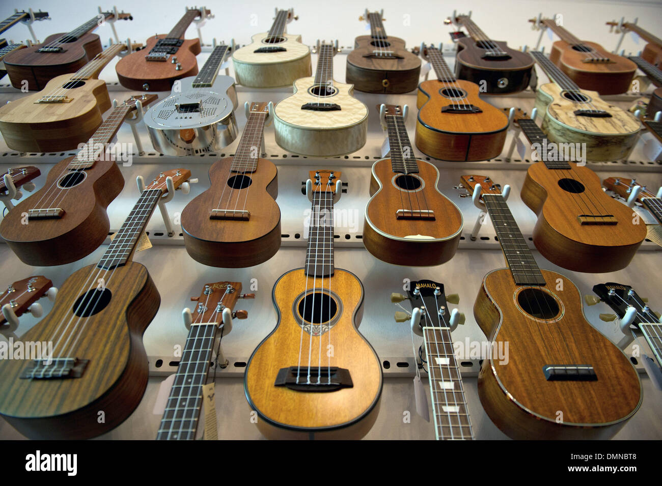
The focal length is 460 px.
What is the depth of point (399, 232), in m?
0.798
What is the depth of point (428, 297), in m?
0.762
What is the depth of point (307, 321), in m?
0.690
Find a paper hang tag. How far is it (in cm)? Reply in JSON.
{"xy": [421, 399], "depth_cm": 65.9}
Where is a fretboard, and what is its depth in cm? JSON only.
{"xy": [188, 384], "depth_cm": 62.2}
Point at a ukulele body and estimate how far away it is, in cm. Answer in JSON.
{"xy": [541, 349], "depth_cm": 65.9}
